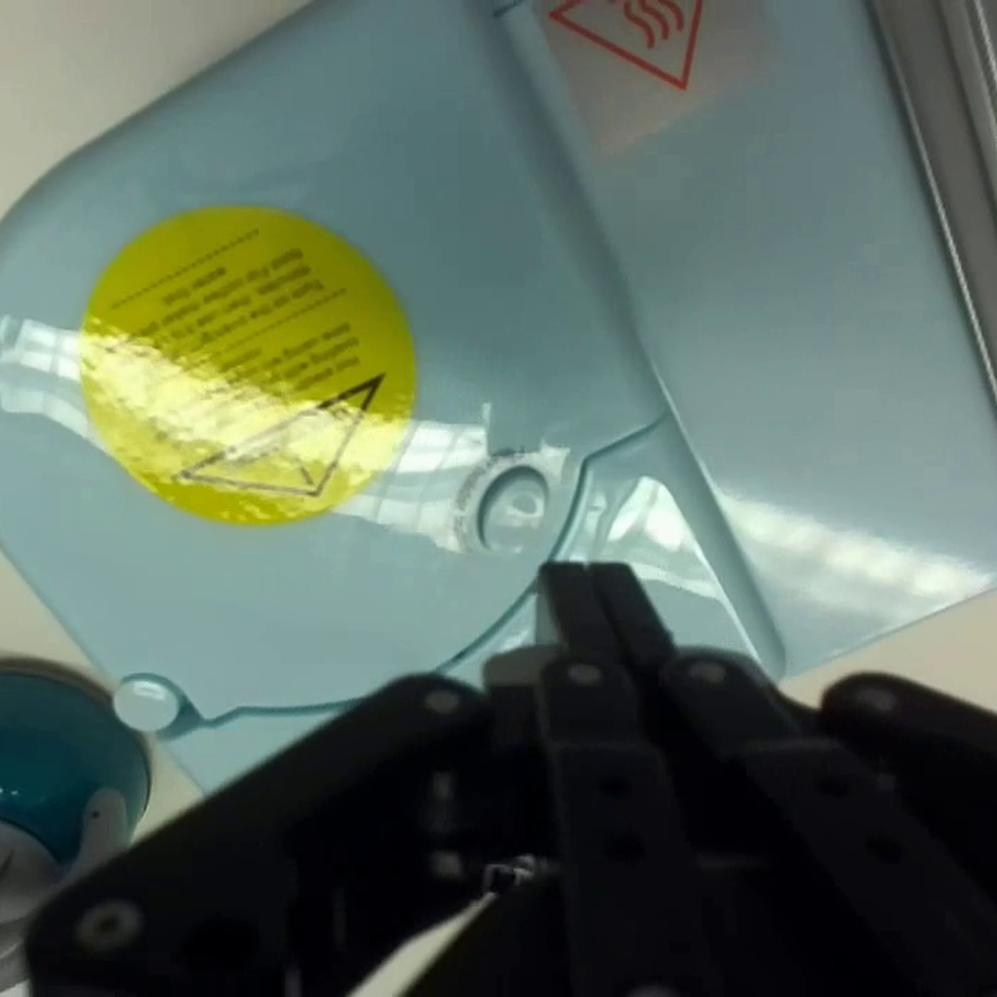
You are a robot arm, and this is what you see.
- Tell me the width of the large yellow sticker in the real world.
(1) 64 mm
(2) 107 mm
- (1)
- Distance of the small round button-like dimple from the lens?
(1) 135 mm
(2) 324 mm
(3) 209 mm
- (3)
- Identify whichever of the large yellow sticker and the teal kettle lies farther from the camera.
(1) the large yellow sticker
(2) the teal kettle
- (2)
